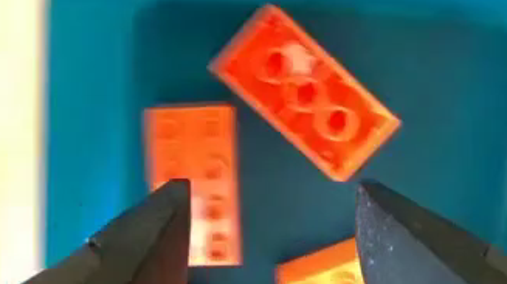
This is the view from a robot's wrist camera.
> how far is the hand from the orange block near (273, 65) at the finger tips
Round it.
8 cm.
